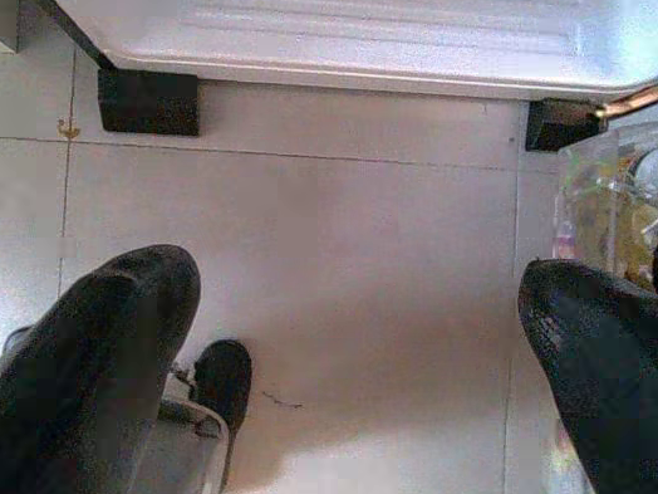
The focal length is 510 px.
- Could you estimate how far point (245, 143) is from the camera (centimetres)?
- 65.1 centimetres
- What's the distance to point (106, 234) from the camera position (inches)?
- 24.9 inches
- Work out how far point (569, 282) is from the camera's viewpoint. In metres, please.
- 0.088 metres
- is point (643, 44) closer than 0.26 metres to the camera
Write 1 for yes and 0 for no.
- 0
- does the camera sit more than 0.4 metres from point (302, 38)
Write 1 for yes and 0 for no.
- 1
